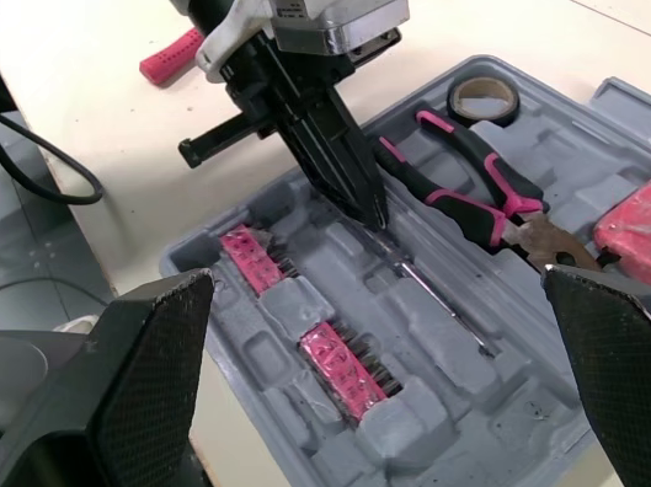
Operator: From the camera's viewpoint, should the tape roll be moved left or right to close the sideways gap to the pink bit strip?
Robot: left
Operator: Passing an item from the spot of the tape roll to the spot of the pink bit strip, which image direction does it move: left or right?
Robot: left
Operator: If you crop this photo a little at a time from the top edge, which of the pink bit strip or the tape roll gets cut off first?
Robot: the tape roll
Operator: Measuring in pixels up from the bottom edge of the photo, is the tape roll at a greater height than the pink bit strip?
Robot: yes
